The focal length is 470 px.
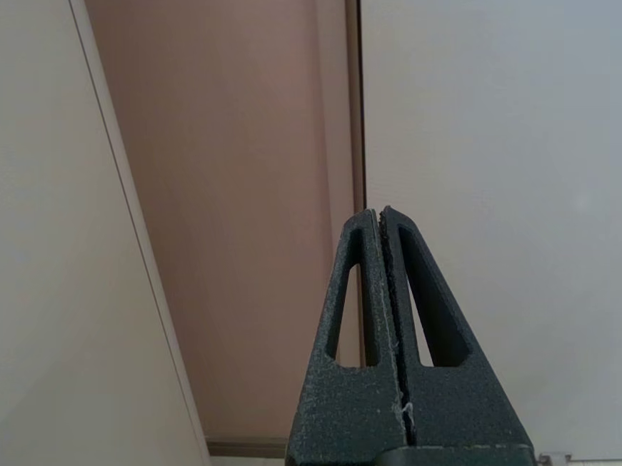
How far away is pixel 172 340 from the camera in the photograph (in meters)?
0.623

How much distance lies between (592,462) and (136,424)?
0.749m

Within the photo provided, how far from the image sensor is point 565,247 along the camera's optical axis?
60.2 cm

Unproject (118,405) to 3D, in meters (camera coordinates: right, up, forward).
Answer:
(-0.204, -0.183, 0.496)

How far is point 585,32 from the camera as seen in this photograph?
489 millimetres

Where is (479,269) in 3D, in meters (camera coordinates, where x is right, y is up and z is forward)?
(0.235, -0.051, 0.634)

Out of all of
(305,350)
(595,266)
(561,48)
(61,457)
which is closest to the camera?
(61,457)

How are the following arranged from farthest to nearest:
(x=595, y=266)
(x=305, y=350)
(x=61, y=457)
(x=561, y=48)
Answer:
(x=305, y=350) > (x=595, y=266) > (x=561, y=48) > (x=61, y=457)

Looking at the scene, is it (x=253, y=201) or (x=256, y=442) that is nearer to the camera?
(x=253, y=201)

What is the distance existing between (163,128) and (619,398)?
79.7 centimetres

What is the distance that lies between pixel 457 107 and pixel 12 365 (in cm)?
50.6

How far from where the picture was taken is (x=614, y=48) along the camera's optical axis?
49.1cm

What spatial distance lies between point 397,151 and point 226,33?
24.8 centimetres

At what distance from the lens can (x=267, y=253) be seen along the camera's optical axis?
68.5 centimetres

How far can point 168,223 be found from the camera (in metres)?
0.684

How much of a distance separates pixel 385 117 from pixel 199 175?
26.3 centimetres

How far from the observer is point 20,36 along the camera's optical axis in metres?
0.391

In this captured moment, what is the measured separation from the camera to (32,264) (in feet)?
1.271

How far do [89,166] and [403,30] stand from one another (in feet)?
1.186

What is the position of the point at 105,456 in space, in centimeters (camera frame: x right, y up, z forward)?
(-20.7, -22.5, 46.9)

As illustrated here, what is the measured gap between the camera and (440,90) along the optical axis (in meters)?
0.537

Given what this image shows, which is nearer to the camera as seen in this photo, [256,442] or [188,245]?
[188,245]

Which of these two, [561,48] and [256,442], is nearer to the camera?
[561,48]
